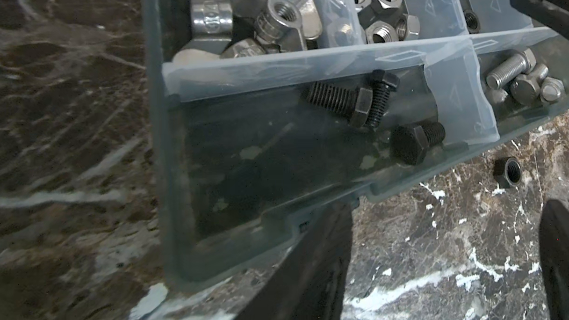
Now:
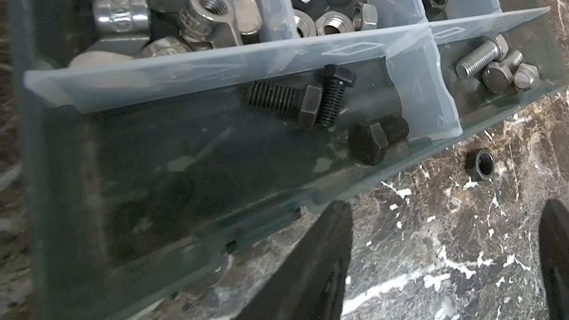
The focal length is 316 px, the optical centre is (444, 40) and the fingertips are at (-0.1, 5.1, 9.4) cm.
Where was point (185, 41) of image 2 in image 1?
[260, 43]
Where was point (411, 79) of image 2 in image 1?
[449, 86]
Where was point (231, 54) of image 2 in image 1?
[298, 57]
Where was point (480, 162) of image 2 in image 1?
[508, 169]
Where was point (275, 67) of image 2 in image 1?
[333, 70]
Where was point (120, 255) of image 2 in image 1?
[202, 230]
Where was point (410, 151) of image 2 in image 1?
[446, 155]
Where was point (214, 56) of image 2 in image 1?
[285, 58]
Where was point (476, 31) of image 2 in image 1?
[505, 44]
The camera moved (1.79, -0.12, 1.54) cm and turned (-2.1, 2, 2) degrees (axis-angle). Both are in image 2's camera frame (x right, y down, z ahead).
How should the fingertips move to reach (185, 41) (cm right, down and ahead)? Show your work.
Same point in image 1: (260, 43)
Lens distortion: small
Without the rotation = (260, 43) rotated by (2.1, -2, -2) degrees = (245, 38)
Disparity in x = 245 - 185 = 60 px
Pixels from centre = 245 - 444 = -199 px
Depth = (focal length × move right - pixels from centre × move ahead) / disparity = (316 × 1.79 - (-199) × 1.54) / 60 = (565.64 - (-306.46)) / 60 = 872.1 / 60 = 14.5 cm
Right of the camera = (x - centre x) × depth / focal length = (185 - 444) × 14.5 / 316 = -11.9 cm
Down from the camera = (y - centre y) × depth / focal length = (41 - 40) × 14.5 / 316 = 0.0 cm
From the fingertips = (right, down, depth) - fingertips = (-11.9, 0.0, 14.5) - (-0.1, 5.1, 9.4) = (-11.8, -5.1, 5.1) cm
Would closing now pinch that exact spot? no
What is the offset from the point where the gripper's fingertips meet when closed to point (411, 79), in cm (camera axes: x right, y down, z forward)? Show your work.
Same point in image 1: (449, 86)
Lens distortion: small
Without the rotation = (449, 86) rotated by (2.1, -2, -2) degrees = (439, 74)
Disparity in x = 439 - 411 = 28 px
Pixels from centre = 439 - 444 = -5 px
Depth = (focal length × move right - pixels from centre × move ahead) / disparity = (316 × 1.79 - (-5) × 1.54) / 28 = (565.64 - (-7.7)) / 28 = 573.34 / 28 = 20.5 cm
Right of the camera ≈ -2.2 cm
Down from the camera ≈ 2.3 cm
From the fingertips = (right, down, depth) - fingertips = (-2.2, 2.3, 20.5) - (-0.1, 5.1, 9.4) = (-2.1, -2.8, 11.1) cm
Would closing now pinch that exact spot? no
